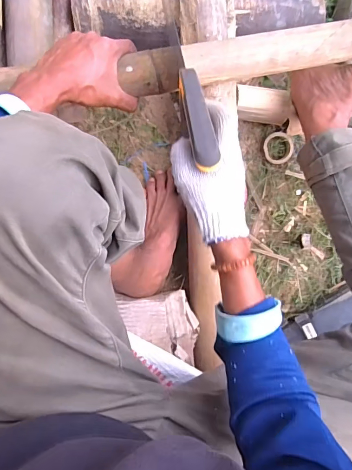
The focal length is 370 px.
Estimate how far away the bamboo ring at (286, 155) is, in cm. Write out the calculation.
Edge pixels: (278, 131), (278, 165)
True span ≈ 6.8 cm
Span in pixels = 165 − 131 = 34 px
Distance = focal length × true span / span in pixels = 370 × 6.8 / 34 = 74.0 cm
